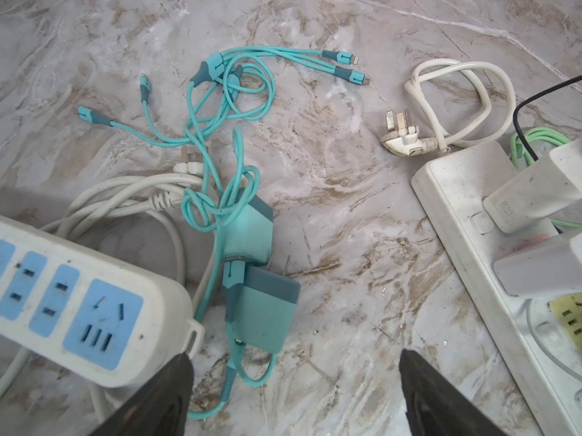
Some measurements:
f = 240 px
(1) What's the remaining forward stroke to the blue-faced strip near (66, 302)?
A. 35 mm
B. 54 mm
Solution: A
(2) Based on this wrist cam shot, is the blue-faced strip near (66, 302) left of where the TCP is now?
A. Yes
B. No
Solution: A
